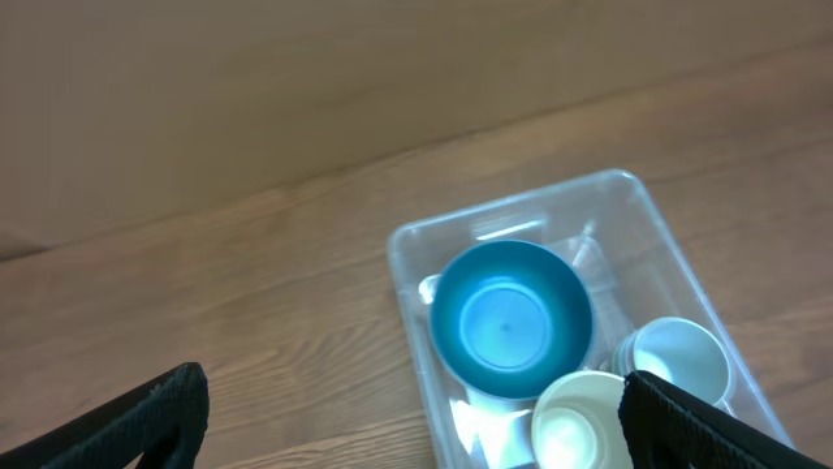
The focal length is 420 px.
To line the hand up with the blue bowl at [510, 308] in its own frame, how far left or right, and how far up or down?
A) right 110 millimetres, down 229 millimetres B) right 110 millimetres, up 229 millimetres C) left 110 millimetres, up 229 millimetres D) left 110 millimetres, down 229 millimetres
A
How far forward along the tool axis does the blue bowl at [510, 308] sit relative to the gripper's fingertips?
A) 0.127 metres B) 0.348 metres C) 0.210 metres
B
